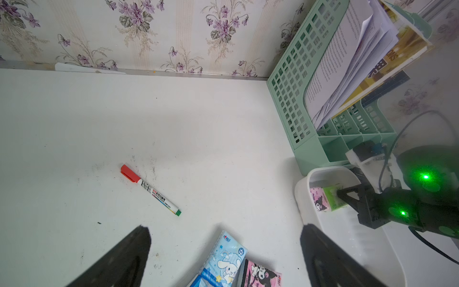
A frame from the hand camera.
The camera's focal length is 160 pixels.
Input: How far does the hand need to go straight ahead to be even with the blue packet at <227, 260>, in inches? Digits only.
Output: 3.9
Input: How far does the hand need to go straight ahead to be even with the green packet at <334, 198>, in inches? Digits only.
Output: 8.9
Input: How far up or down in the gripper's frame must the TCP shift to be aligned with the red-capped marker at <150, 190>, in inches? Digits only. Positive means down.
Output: +5.1
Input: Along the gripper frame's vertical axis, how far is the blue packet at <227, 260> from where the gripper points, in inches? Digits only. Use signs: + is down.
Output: +8.2
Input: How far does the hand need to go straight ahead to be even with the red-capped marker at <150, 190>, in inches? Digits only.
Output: 6.9
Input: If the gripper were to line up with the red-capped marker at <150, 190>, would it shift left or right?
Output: left
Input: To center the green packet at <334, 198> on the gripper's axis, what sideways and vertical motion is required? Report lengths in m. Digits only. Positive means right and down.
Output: (+0.260, +0.204)
